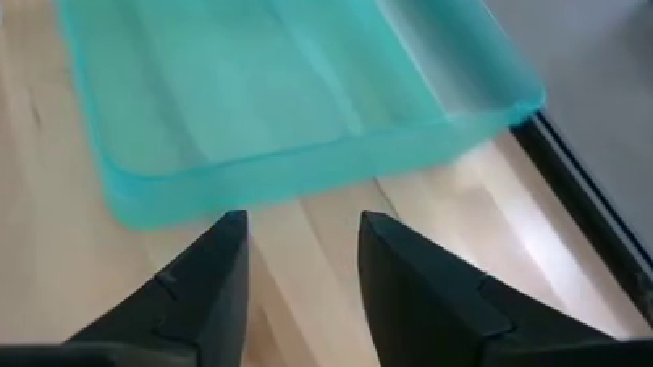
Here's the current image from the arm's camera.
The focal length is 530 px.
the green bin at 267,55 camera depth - 34.4 cm.
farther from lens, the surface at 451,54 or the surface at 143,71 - The surface at 451,54.
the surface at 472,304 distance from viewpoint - 7.0 cm.
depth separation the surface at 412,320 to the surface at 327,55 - 28.5 cm.
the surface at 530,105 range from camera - 31.4 cm.
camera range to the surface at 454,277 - 7.8 cm.
